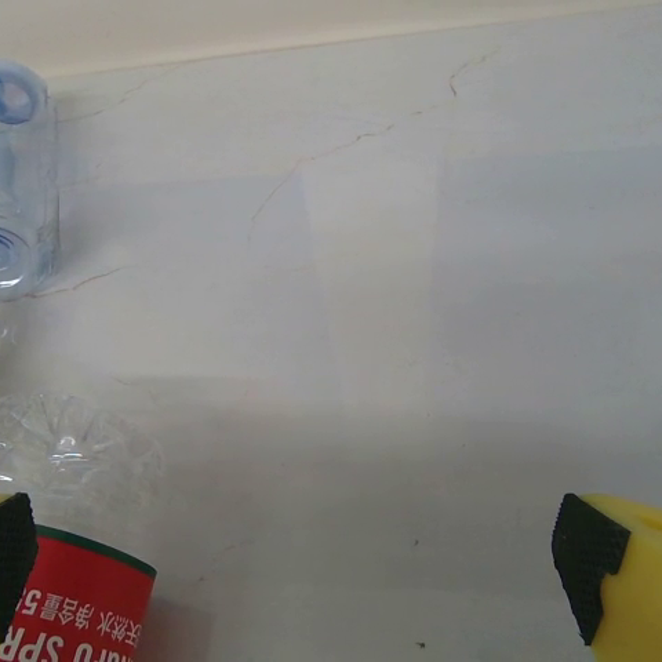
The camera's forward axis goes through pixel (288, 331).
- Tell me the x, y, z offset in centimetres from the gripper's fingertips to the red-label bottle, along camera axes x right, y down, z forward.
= [-4.8, 2.6, 2.4]
